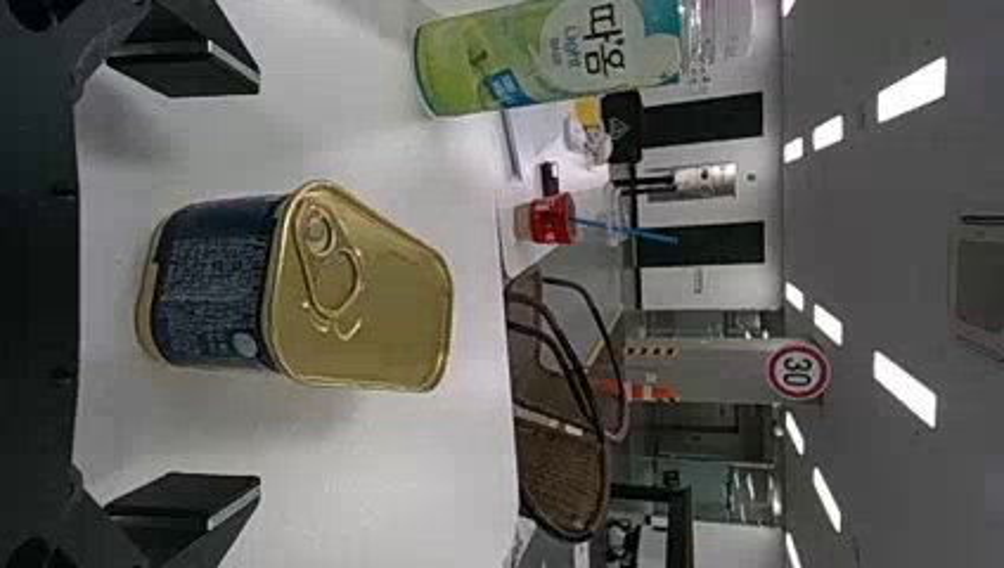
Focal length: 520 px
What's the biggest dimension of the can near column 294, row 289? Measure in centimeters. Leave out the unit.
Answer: 10.5
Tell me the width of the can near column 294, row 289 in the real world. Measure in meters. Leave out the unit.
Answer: 0.050
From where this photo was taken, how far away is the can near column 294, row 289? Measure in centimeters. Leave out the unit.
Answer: 13.2
